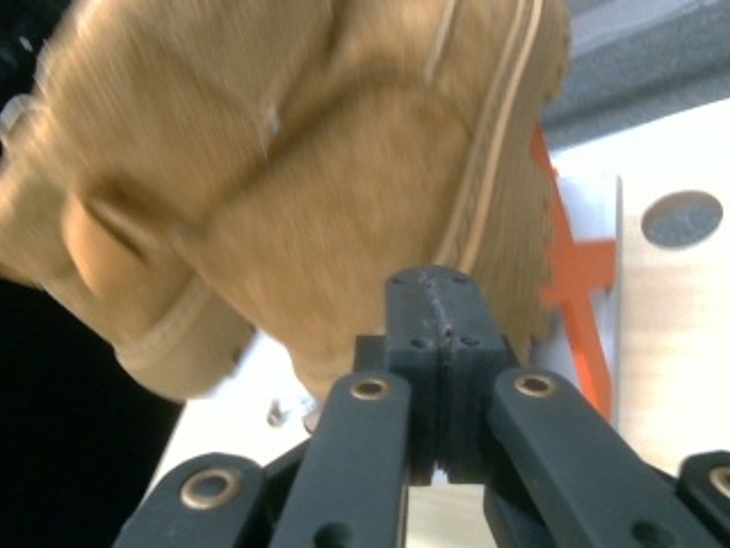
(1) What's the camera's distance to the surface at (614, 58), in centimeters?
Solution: 137.5cm.
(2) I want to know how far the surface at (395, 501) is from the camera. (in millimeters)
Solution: 53mm.
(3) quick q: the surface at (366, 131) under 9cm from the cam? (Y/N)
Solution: N.
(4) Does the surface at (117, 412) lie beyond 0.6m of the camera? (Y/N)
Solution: Y.
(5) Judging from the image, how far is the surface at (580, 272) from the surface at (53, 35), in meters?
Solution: 1.353m.
